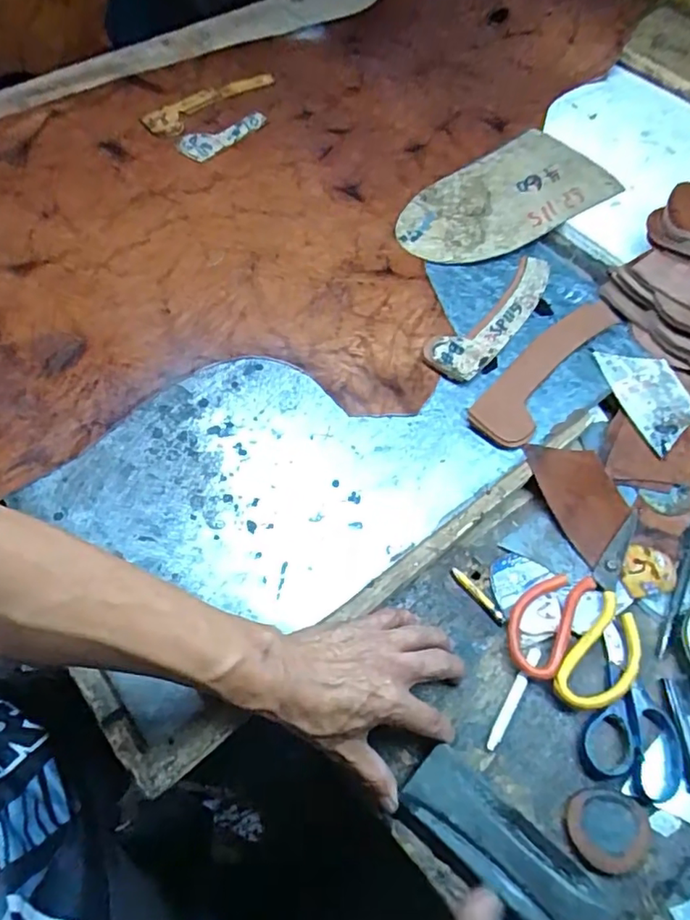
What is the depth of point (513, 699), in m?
0.445
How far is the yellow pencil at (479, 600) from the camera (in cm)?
48.9
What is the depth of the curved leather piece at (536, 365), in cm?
58.3
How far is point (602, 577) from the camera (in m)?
0.465
